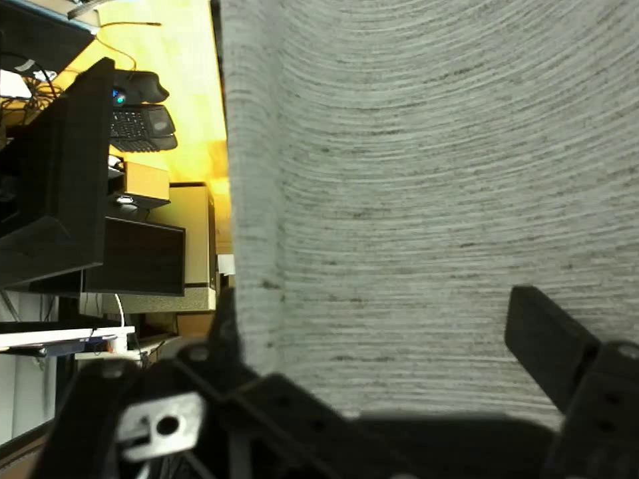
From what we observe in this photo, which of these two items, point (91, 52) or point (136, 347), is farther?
point (136, 347)

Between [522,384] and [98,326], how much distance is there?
199.7 centimetres

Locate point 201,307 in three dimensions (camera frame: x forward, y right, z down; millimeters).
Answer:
(2235, -551, 315)

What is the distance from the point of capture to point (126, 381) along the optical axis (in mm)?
101

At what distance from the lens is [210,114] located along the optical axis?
63.94 inches

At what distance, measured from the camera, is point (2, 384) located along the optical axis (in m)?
2.042

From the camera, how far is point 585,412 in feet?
0.298

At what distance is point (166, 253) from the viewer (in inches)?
85.09

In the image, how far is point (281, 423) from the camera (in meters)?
0.084

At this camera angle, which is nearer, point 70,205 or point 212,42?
point 70,205

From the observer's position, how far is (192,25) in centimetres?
116.4

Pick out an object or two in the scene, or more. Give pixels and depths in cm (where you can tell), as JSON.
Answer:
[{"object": "grey-white curtain", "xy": [450, 200]}, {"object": "keyboard", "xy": [139, 129], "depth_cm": 161.3}, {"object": "yellowish worktop", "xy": [188, 60], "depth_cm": 130.3}]

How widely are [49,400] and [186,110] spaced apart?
1.709 metres

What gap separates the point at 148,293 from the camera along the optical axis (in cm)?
202.8

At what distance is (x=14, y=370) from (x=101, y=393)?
8.206 feet

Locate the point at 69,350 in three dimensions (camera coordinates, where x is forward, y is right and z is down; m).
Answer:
(1.554, -0.826, 0.369)

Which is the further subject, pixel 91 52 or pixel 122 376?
pixel 91 52

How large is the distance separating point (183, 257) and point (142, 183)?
39.1 cm
